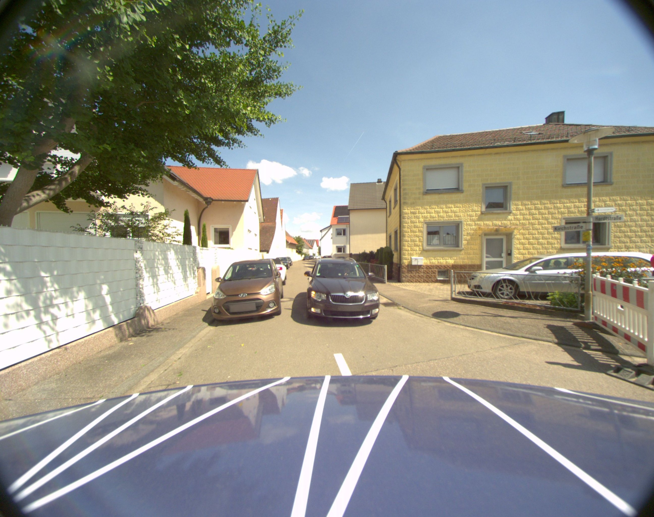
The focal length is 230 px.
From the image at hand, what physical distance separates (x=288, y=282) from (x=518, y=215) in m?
12.7

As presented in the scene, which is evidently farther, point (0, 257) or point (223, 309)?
point (223, 309)

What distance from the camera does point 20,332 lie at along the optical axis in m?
2.83

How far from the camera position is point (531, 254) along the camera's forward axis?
11016 millimetres

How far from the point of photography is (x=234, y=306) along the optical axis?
17.3 ft

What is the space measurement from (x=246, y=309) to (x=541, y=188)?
13.9 m

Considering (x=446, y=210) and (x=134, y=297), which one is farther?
(x=446, y=210)

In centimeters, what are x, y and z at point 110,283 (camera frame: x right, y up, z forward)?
(-402, -41, 424)

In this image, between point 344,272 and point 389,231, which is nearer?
point 344,272

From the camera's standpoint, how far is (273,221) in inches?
1320

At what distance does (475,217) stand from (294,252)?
168 feet

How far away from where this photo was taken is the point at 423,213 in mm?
11770

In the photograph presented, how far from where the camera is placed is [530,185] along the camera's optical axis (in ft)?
35.8

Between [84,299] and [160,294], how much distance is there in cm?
217

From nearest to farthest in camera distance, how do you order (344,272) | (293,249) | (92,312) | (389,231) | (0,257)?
1. (0,257)
2. (92,312)
3. (344,272)
4. (389,231)
5. (293,249)

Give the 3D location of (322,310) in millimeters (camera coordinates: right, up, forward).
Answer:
(-129, -1085, 5095)

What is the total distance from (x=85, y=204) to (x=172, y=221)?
6.19m

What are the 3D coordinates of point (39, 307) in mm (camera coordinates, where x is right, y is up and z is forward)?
(-3833, -611, 3050)

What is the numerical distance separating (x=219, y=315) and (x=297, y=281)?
9.42m

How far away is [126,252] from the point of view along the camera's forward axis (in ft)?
15.1

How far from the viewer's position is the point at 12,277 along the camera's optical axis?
2.74 metres

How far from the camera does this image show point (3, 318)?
8.73 feet

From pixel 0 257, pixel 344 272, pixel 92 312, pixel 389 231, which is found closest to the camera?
pixel 0 257
